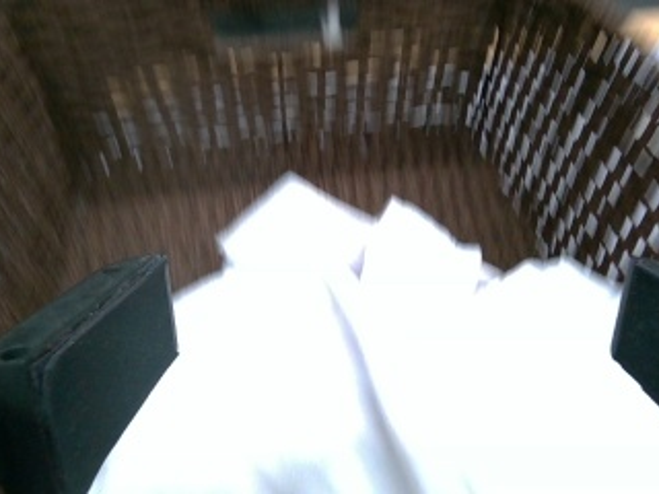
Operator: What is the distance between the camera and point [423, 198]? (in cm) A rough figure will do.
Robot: About 27 cm.
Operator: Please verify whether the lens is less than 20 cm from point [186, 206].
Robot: Nope.
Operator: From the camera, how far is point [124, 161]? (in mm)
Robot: About 276 mm.
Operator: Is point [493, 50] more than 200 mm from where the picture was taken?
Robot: Yep.
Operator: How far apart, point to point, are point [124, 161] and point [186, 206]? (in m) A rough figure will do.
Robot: About 0.05 m.
